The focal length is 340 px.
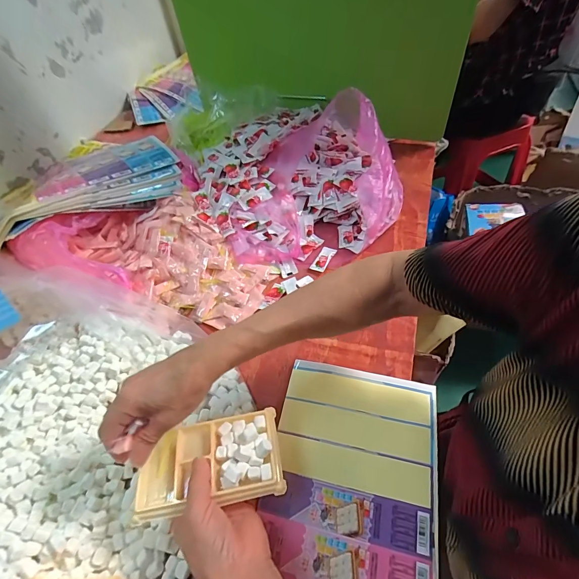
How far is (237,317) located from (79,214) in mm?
342

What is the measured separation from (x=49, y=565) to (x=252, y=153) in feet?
2.070

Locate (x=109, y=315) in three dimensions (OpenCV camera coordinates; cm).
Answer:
(-26.3, 3.8, 49.4)

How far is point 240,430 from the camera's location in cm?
33.8

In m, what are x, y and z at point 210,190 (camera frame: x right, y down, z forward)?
(-0.145, -0.183, 0.623)

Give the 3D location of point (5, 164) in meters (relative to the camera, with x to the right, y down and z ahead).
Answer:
(-0.663, -0.292, 0.787)

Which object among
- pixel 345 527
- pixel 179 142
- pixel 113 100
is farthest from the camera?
pixel 113 100

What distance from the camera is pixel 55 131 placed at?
87.9 centimetres

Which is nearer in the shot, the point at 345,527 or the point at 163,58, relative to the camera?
the point at 345,527

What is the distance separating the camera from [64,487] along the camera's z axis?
0.357 m

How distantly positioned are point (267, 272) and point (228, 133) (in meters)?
0.369

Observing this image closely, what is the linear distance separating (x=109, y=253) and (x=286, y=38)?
54.7cm

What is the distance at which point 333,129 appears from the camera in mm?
637

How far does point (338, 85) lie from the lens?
0.784 metres

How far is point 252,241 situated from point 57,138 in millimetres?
709

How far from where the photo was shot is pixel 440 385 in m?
1.031

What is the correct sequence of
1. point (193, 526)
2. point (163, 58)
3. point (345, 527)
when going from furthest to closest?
point (163, 58), point (345, 527), point (193, 526)

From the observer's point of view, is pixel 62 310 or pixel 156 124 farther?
pixel 156 124

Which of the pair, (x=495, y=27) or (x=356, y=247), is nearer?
(x=356, y=247)

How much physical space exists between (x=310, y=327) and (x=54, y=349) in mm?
408

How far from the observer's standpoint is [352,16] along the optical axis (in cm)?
52.5

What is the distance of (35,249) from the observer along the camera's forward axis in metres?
0.524

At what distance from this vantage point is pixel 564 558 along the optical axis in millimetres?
204
